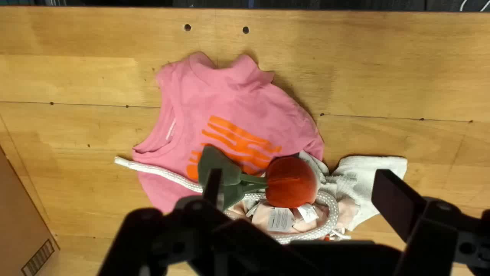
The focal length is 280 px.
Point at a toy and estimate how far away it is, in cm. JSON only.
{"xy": [292, 182], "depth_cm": 38.3}
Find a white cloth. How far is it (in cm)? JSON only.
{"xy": [356, 181], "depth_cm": 44.3}
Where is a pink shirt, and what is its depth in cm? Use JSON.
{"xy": [229, 97], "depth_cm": 39.7}
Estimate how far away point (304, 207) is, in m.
0.394
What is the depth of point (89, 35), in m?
0.403
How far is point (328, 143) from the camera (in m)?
0.446
